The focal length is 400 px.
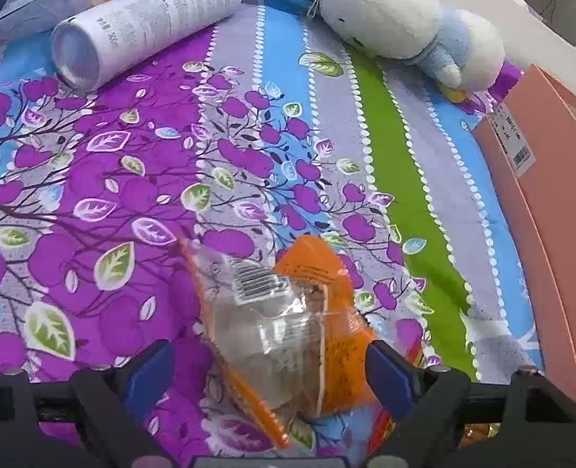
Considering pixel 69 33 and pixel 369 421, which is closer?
pixel 369 421

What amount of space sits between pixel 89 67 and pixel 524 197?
375mm

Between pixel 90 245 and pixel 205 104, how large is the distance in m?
0.143

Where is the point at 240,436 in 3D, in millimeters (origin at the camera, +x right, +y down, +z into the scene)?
(-20, 89, 159)

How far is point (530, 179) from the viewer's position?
0.321 metres

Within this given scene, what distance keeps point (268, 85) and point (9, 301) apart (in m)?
0.254

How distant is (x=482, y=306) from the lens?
10.03 inches

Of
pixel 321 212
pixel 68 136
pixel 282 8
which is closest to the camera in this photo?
pixel 68 136

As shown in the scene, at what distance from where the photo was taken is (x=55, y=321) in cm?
15.5

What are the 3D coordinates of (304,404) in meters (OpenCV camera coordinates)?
(0.007, 0.071, 0.156)

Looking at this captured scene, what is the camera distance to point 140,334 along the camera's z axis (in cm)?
16.8

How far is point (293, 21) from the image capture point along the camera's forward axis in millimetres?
402

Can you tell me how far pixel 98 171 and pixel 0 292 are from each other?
86 millimetres

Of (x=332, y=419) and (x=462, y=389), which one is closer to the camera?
(x=462, y=389)

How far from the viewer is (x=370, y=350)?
5.26 inches

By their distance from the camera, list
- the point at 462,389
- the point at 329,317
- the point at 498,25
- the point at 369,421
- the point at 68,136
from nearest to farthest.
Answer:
the point at 462,389
the point at 329,317
the point at 369,421
the point at 68,136
the point at 498,25

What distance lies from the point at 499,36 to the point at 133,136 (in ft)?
1.394

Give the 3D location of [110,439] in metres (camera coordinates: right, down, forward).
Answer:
(-0.033, 0.038, 0.062)

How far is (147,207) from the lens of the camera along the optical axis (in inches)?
7.97

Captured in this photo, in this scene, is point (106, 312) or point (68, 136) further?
point (68, 136)

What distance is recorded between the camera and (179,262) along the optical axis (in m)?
0.193

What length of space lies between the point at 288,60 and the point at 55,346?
31.3cm

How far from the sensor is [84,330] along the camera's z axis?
15.9 cm
